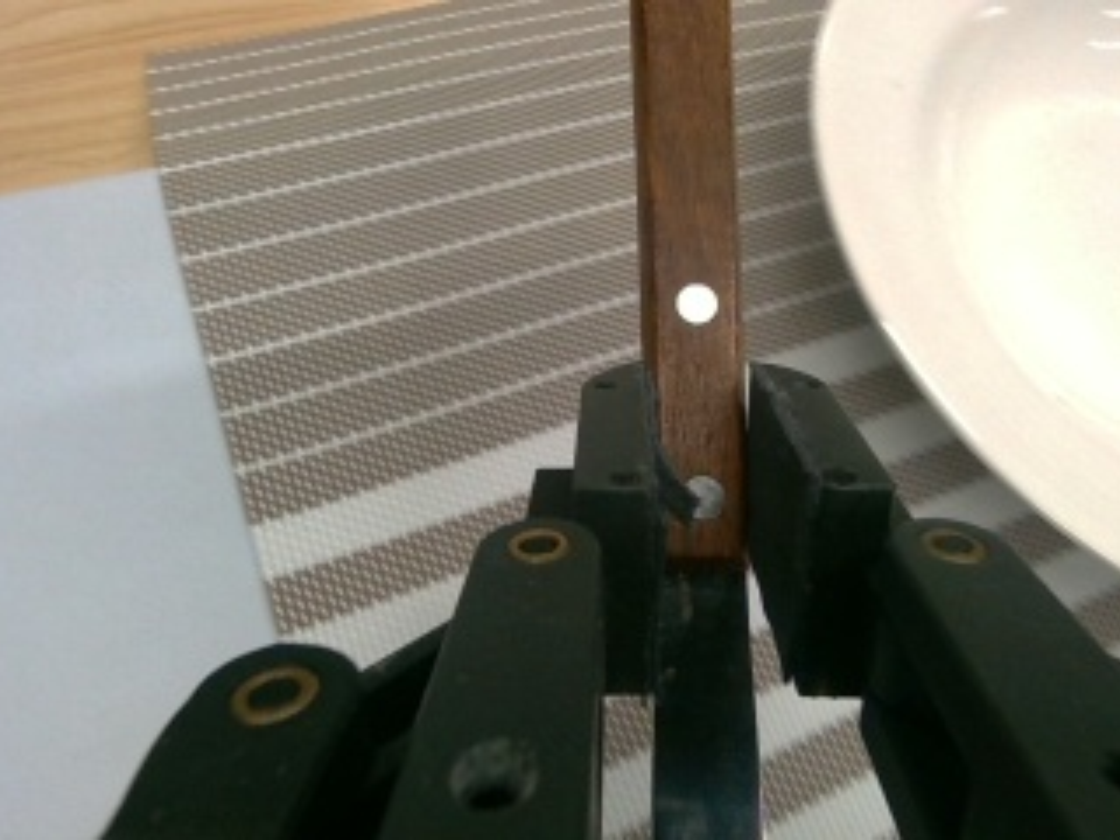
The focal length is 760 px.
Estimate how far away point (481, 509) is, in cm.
16.1
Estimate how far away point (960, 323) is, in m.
0.163
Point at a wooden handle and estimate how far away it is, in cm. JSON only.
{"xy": [691, 428], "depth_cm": 9.7}
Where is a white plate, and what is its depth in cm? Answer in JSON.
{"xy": [1093, 155], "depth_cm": 21.4}
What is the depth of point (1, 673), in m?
0.137
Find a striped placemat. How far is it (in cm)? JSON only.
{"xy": [393, 148], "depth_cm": 19.0}
